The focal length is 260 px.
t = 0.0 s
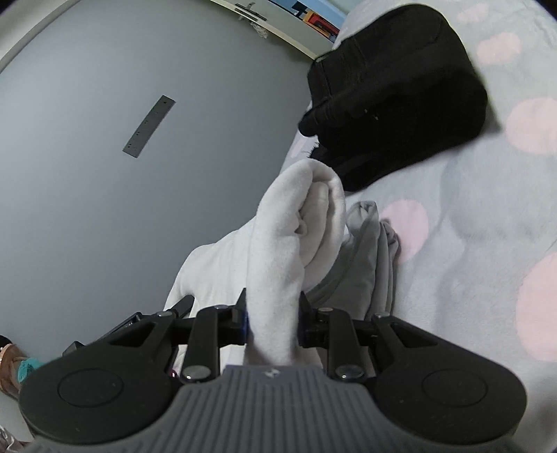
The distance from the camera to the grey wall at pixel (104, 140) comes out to 43.2 inches.
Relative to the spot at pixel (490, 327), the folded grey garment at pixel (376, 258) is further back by 3.4 inches.
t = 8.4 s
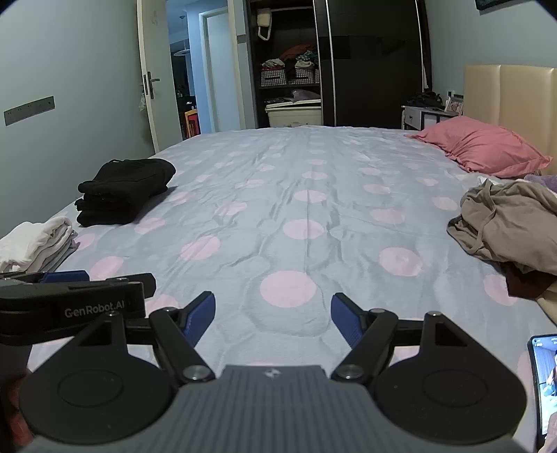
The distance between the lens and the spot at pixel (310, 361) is 9.5 inches.
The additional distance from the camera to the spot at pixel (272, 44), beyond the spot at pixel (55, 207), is 42.4 inches.
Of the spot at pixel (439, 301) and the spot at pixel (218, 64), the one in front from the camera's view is the spot at pixel (439, 301).
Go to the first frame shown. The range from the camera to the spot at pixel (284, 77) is 60.7 inches.
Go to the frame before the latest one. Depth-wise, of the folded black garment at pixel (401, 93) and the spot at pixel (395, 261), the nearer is the folded black garment at pixel (401, 93).
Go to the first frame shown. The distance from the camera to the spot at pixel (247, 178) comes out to 55.5 inches.
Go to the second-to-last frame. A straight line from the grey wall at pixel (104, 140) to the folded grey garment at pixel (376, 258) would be 55.6 inches long.
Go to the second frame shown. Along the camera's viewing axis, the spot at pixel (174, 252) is 16.8 inches out.
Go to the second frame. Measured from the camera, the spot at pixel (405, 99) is 79.1 inches away.
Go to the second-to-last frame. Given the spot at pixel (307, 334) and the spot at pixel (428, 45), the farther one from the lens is the spot at pixel (428, 45).
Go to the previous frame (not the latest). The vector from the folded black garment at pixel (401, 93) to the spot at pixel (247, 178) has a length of 49.6 inches.
